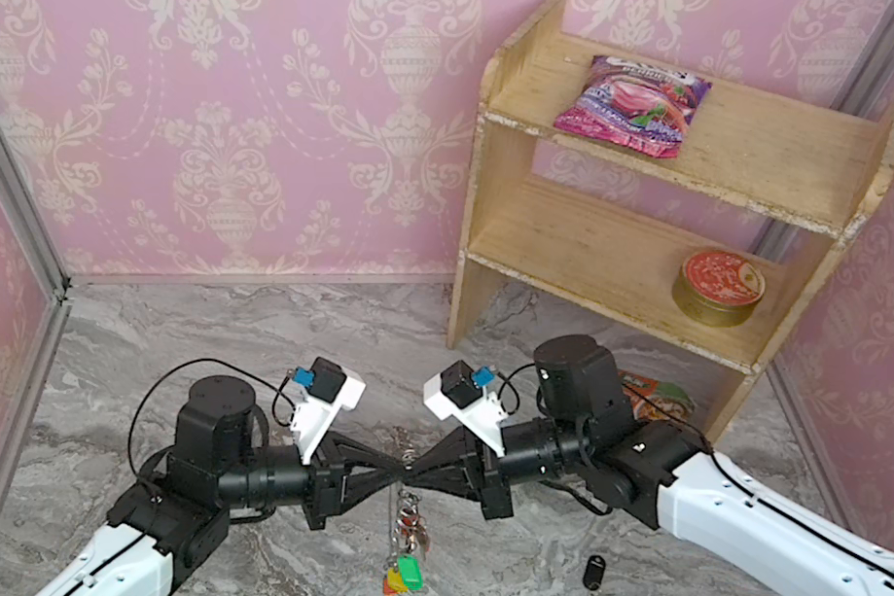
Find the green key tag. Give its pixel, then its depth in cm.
(411, 576), 72.9 cm
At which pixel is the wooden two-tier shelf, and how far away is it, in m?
(824, 160), 0.750 m
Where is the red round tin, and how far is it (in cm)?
(712, 288), 87.6 cm
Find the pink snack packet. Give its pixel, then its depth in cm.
(646, 109), 75.9 cm
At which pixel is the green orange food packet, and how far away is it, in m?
(657, 400), 1.054 m
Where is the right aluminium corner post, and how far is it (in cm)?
(879, 65), 93.4 cm
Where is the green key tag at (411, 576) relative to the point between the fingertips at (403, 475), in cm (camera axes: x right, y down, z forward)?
0.8, 10.2, 0.4
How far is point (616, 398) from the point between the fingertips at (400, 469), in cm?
21.9
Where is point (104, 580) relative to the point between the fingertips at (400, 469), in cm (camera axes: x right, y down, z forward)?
-22.3, 4.7, -19.9
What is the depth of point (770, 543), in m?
0.503
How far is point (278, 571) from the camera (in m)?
0.904
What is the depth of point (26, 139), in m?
1.068
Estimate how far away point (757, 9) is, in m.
0.912
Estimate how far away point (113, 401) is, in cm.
107.8
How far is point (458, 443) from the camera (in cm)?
68.7
